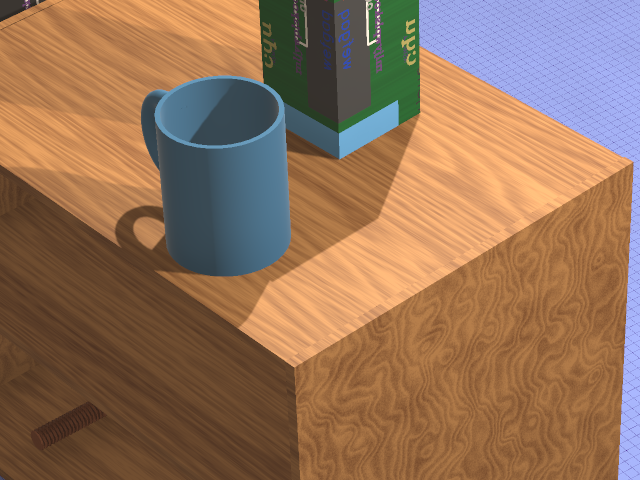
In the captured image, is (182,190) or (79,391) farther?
(79,391)

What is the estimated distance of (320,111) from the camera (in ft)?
5.066

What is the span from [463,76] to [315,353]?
0.959ft

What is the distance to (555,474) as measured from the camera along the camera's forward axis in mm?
1638

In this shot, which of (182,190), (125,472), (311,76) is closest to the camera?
(182,190)

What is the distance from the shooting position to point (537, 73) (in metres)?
2.160

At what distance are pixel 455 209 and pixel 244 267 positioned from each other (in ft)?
0.452

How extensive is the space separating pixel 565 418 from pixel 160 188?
1.001 ft

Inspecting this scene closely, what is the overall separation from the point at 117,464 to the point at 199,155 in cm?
41.7

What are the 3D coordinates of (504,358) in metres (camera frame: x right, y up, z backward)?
(0.113, -0.072, -1.536)

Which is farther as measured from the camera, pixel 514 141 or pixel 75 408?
pixel 75 408

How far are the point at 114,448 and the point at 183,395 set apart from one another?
19.5cm

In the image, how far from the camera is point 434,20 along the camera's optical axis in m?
2.234

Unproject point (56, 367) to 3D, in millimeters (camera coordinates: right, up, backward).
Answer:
(-171, -83, -1629)

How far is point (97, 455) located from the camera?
177.6 cm

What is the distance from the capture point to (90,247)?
68.13 inches

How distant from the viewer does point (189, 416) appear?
62.42 inches

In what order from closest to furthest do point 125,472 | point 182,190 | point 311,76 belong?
point 182,190
point 311,76
point 125,472

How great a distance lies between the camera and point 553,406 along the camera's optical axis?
62.98 inches

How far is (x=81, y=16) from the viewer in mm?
1697

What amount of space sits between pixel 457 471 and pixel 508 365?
7.4cm

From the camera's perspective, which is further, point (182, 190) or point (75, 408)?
point (75, 408)

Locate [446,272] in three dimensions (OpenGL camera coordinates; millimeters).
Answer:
(73, -19, -1458)
